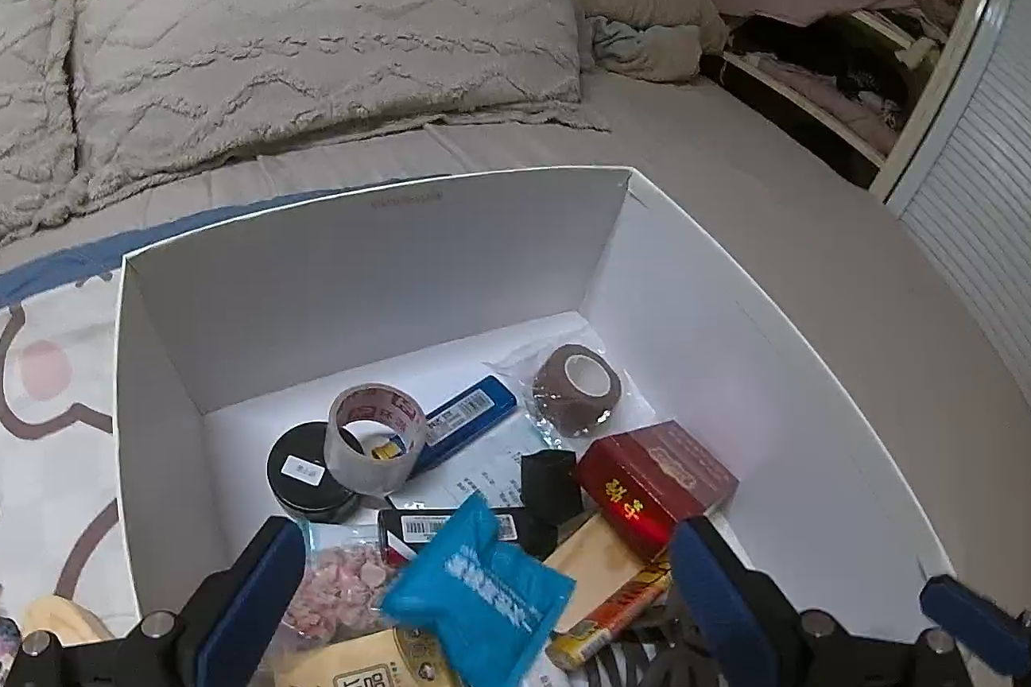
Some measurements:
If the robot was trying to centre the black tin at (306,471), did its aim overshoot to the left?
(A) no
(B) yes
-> A
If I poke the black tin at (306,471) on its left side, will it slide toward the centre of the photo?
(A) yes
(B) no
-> A
